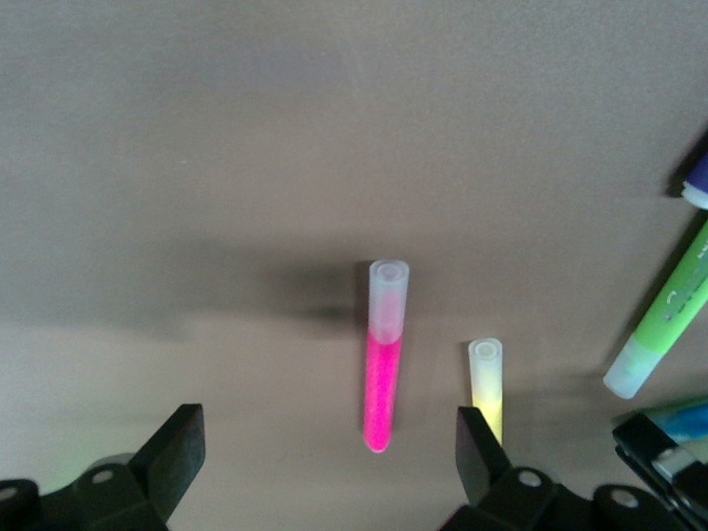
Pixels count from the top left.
If something struck the yellow marker at (486,382) on its right as seen in the photo, would the yellow marker at (486,382) move toward the middle or the edge of the frame?
Answer: the middle
Which side of the green marker at (664,321), right or left from the camera's view, can a gripper come in from sideways with no risk of bumping the pink marker at (382,372)?
Answer: right
Would nudging the yellow marker at (486,382) a little to the right in the camera's view make the gap between the yellow marker at (486,382) and the gripper smaller or larger?
Answer: larger
Is a small leftward camera yaw a good way to centre the green marker at (664,321)?
Answer: no
